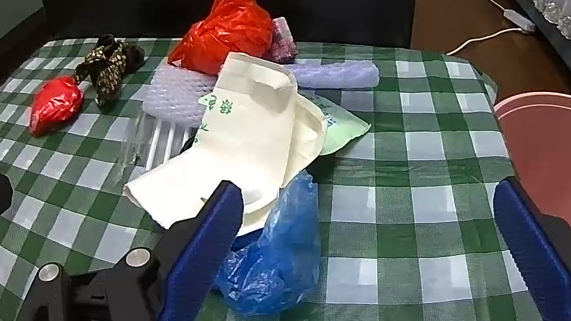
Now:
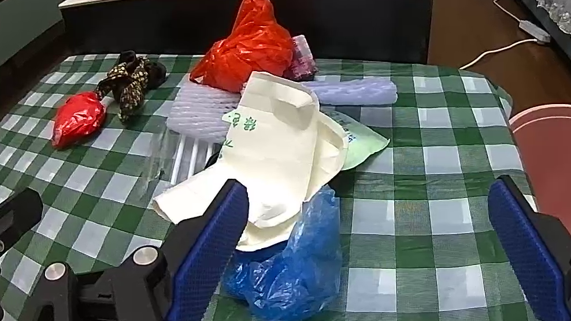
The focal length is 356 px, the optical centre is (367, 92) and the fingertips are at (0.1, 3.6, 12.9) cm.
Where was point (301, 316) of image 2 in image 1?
[278, 308]
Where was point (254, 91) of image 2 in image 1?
[230, 72]
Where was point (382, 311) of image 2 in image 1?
[363, 303]
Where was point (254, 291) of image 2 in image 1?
[229, 282]
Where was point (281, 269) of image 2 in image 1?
[257, 259]
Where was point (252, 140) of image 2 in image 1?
[228, 124]
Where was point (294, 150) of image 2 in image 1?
[271, 134]
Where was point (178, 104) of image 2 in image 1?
[154, 87]
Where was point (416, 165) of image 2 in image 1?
[398, 150]
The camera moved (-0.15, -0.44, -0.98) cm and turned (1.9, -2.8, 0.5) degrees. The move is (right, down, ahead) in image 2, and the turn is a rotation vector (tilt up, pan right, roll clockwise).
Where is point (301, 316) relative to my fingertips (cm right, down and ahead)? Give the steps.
Match in image 1: (278, 308)
Lens distortion: too large to triangulate
Estimated depth ≈ 16.2 cm
Right of the camera ≈ -3.6 cm
Down from the camera ≈ 12.1 cm
Offset = (right, down, depth) - fingertips = (-3.6, 12.1, 16.2) - (0.1, 3.6, 12.9) = (-3.7, 8.5, 3.3) cm
Between the fingers? no
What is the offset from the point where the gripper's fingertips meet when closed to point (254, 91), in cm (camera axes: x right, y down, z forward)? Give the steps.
Match in image 1: (230, 72)
Lens distortion: small
Without the rotation = (230, 72) rotated by (-1.9, 2.8, -0.5) degrees = (250, 85)
Disparity in y = 85 - 91 = -6 px, too small to triangulate
Estimated depth ≈ 26.2 cm
Right of the camera ≈ -8.6 cm
Down from the camera ≈ -0.1 cm
Offset = (right, down, depth) - fingertips = (-8.6, -0.1, 26.2) - (0.1, 3.6, 12.9) = (-8.7, -3.7, 13.3) cm
Between the fingers? no
